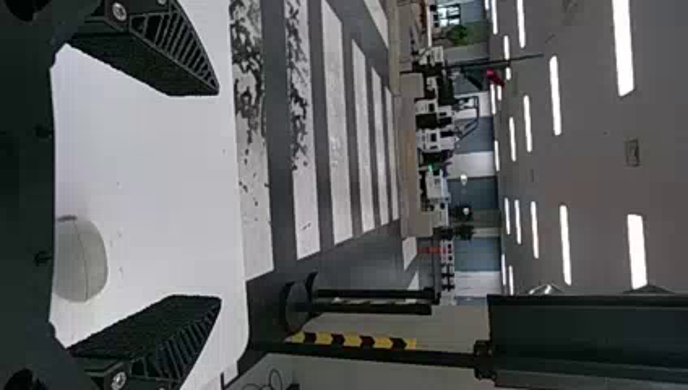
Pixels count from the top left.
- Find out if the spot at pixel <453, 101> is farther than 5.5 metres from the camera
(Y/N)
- Y
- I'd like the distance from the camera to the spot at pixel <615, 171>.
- 3.7 metres
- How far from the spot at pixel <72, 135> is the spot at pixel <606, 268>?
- 5.1 metres
